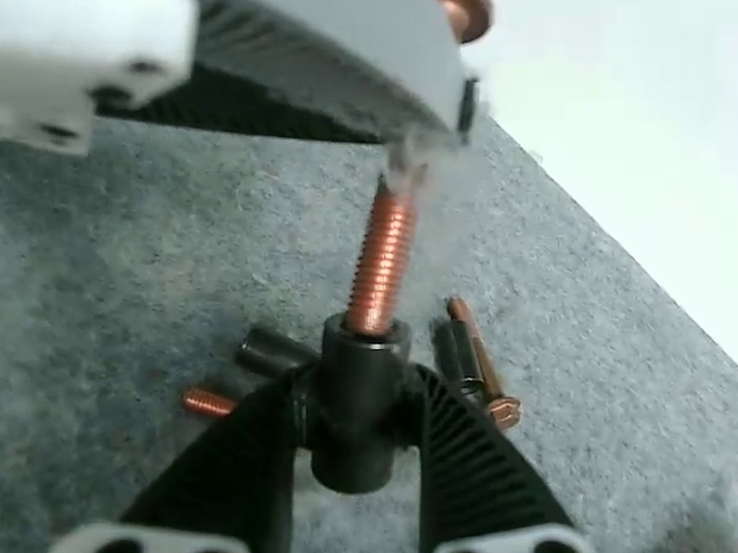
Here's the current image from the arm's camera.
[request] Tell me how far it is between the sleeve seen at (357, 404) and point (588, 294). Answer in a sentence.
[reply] The segment joining the sleeve seen at (357, 404) and point (588, 294) has a length of 299 mm.
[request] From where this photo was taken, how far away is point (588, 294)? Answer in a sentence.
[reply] The range from the camera to point (588, 294) is 369 mm.
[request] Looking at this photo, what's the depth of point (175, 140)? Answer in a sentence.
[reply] The picture puts point (175, 140) at a depth of 269 mm.
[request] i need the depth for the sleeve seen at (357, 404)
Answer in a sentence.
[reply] The sleeve seen at (357, 404) has a depth from the camera of 114 mm.
